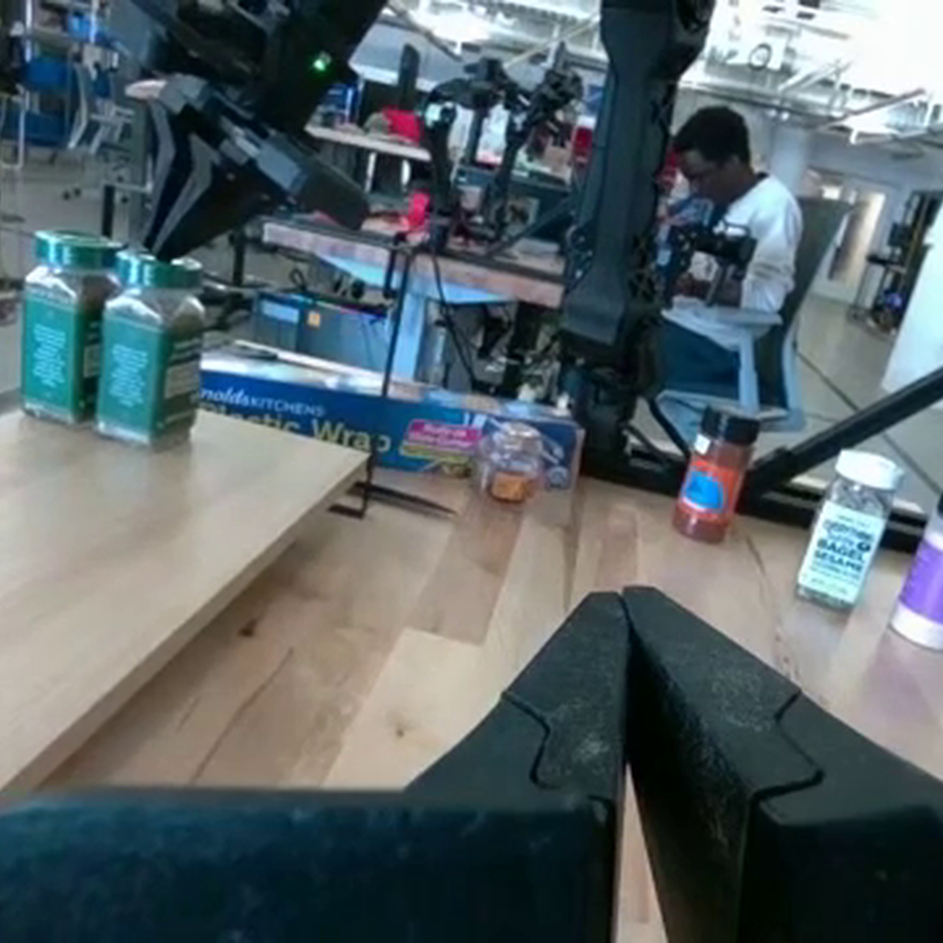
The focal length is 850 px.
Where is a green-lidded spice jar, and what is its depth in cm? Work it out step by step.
Position in the image: (72, 286)
Endpoints: (46, 416), (80, 233)
Apparent size = sqrt((80 - 46)**2 + (416 - 233)**2) = 186 px
Real size ~ 10.8 cm
Distance from the camera = focal length * real size / apparent size = 850 * 10.8 / 186 = 49.4 cm
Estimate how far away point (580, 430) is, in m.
0.703
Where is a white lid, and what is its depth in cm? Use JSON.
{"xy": [870, 470], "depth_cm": 58.7}
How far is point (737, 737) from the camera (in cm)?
6.6
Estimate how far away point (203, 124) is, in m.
0.440
